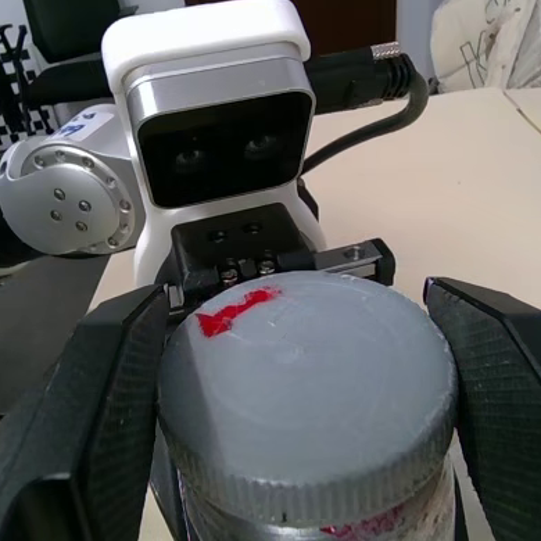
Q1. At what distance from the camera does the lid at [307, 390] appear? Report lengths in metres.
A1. 0.081 metres

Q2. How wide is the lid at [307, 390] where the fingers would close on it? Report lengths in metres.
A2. 0.044 metres

